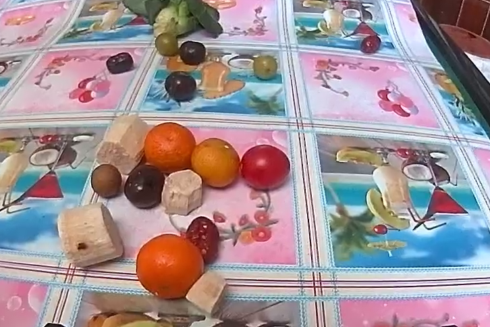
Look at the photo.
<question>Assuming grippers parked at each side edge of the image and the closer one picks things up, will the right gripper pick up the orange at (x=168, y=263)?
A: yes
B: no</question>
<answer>B</answer>
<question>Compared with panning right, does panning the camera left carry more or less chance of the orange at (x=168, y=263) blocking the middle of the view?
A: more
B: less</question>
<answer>A</answer>
